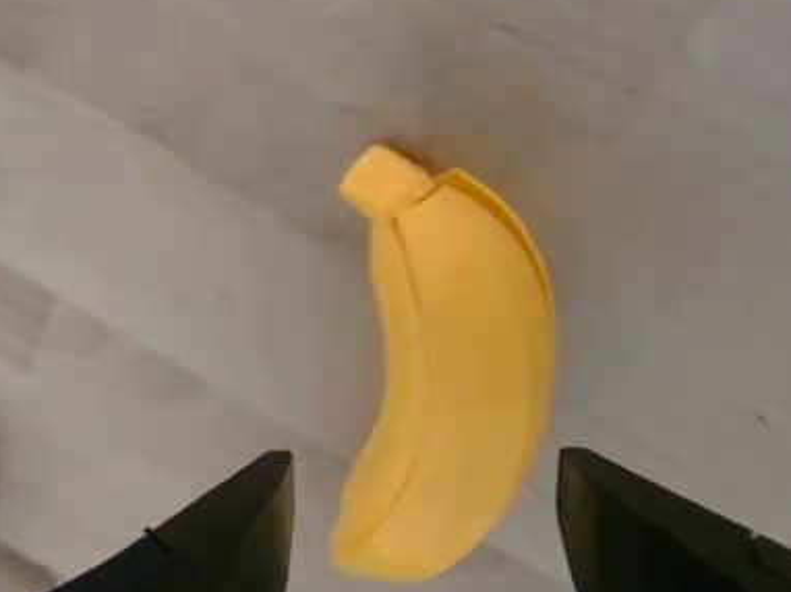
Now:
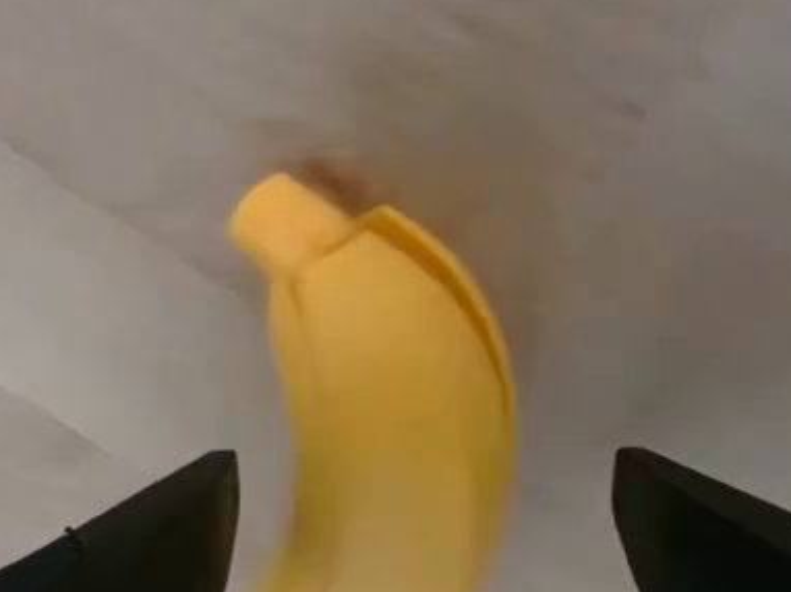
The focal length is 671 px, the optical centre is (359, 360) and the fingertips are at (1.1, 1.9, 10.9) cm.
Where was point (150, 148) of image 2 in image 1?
[264, 133]
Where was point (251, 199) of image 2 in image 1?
[359, 164]
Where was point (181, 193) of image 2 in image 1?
[289, 168]
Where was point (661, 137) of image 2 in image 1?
[659, 111]
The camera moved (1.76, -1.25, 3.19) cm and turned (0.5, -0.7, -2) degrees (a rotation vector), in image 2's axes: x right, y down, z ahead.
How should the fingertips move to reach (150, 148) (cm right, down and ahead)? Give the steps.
In image 1: (264, 133)
Lens distortion: small
Corrected for the turn = (264, 133) rotated by (-0.5, 0.7, 2) degrees = (280, 137)
Disparity in x = 280 - 150 = 130 px
Pixels from centre = 280 - 359 = -79 px
Depth = (focal length * move right - pixels from centre * move ahead) / disparity = (671 * 1.76 - (-79) * 3.19) / 130 = (1180.96 - (-252.01)) / 130 = 1432.97 / 130 = 11.0 cm
Right of the camera = (x - centre x) * depth / focal length = (150 - 359) * 11.0 / 671 = -3.4 cm
Down from the camera = (y - centre y) * depth / focal length = (148 - 360) * 11.0 / 671 = -3.5 cm
Offset = (right, down, depth) - fingertips = (-3.4, -3.5, 11.0) - (1.1, 1.9, 10.9) = (-4.5, -5.4, 0.1) cm
Would the fingertips close on that exact spot? no
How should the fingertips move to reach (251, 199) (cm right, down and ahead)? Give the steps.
In image 1: (359, 164)
Lens distortion: small
Corrected for the turn = (359, 164) rotated by (-0.5, 0.7, 2) degrees = (374, 171)
Disparity in x = 374 - 251 = 123 px
Pixels from centre = 374 - 359 = 15 px
Depth = (focal length * move right - pixels from centre * move ahead) / disparity = (671 * 1.76 - 15 * 3.19) / 123 = (1180.96 - 47.85) / 123 = 1133.11 / 123 = 9.2 cm
Right of the camera = (x - centre x) * depth / focal length = (251 - 359) * 9.2 / 671 = -1.5 cm
Down from the camera = (y - centre y) * depth / focal length = (199 - 360) * 9.2 / 671 = -2.2 cm
Offset = (right, down, depth) - fingertips = (-1.5, -2.2, 9.2) - (1.1, 1.9, 10.9) = (-2.6, -4.1, -1.7) cm
Would the fingertips close on that exact spot? no
